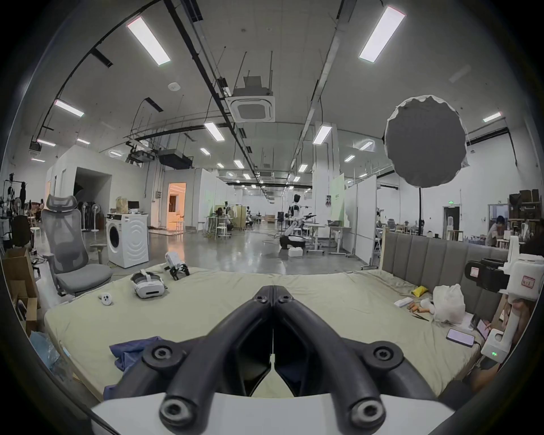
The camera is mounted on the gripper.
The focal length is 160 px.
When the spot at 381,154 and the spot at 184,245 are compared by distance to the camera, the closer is the spot at 184,245.
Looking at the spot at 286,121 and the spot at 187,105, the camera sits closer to the spot at 187,105.
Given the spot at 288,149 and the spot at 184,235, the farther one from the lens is the spot at 288,149.
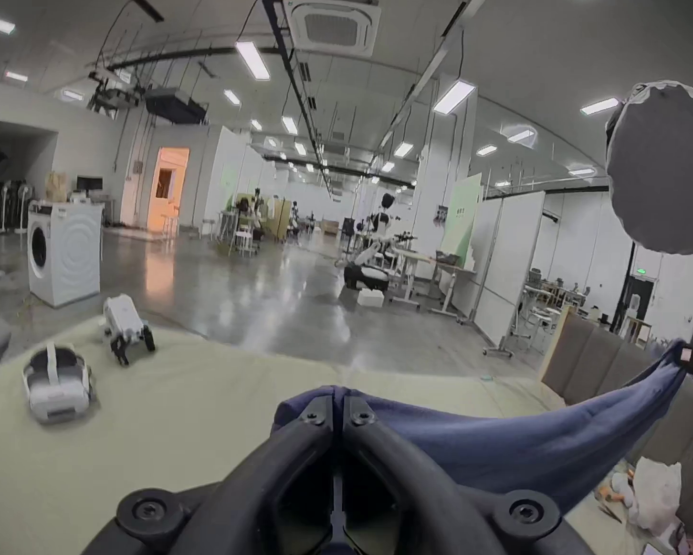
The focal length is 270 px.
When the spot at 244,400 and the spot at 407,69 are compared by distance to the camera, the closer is the spot at 244,400.
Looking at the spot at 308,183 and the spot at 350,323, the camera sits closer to the spot at 350,323.
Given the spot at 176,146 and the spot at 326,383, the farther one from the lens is the spot at 176,146.
